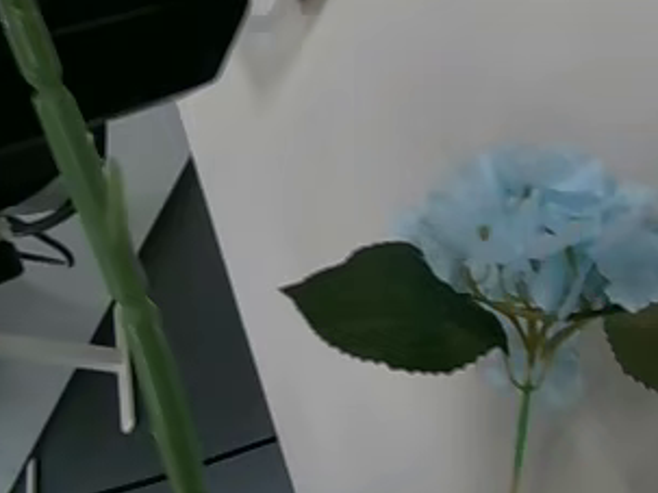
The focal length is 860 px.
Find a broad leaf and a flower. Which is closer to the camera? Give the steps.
Broad leaf: at (387, 302), depth ≈ 41.0 cm
Flower: at (539, 244), depth ≈ 36.9 cm
Compare the depths: 36.9 < 41.0
Answer: flower
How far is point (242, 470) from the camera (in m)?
2.35
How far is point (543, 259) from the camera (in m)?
0.37
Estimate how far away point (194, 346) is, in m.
2.82
